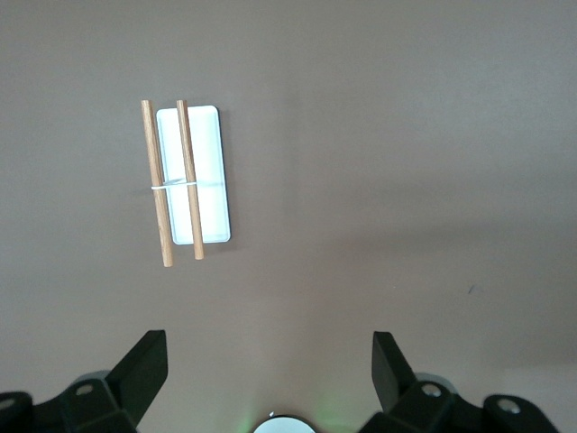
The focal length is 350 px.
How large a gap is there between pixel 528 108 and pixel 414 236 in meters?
0.289

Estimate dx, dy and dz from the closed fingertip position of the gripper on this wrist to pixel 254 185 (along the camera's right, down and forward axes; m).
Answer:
(-0.055, -0.125, 0.461)

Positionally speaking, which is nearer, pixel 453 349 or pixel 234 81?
pixel 234 81

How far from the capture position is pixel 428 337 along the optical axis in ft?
2.221

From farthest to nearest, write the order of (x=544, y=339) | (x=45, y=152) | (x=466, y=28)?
(x=544, y=339), (x=45, y=152), (x=466, y=28)

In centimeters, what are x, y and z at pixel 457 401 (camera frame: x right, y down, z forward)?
(5.0, 5.5, 10.5)

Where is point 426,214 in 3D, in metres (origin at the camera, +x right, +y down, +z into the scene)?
(0.245, -0.011, 0.630)

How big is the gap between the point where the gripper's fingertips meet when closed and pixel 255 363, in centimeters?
57.8

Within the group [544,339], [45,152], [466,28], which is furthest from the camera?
[544,339]

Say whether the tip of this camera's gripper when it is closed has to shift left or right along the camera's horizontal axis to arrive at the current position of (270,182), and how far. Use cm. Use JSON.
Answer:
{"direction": "left", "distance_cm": 2.8}

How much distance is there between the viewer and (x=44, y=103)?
1.985 feet

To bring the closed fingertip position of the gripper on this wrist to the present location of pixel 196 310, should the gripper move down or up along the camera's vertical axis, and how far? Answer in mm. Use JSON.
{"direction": "down", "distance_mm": 113}

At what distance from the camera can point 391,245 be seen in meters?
0.643

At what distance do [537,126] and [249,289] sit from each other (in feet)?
1.926

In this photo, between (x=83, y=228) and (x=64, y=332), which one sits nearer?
(x=83, y=228)

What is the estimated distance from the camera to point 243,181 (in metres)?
0.625

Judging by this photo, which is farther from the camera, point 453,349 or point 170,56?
point 453,349

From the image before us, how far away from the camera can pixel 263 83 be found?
0.592m

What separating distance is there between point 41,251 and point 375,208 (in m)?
0.632

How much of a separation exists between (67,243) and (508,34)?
0.859m

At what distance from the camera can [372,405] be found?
709 mm

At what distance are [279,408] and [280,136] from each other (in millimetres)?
542

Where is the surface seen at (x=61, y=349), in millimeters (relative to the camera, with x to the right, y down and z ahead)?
(-462, 260, 697)

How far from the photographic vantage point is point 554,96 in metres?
0.587

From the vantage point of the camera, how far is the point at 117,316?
0.680 metres

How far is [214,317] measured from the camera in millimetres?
677

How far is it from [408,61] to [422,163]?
17.2cm
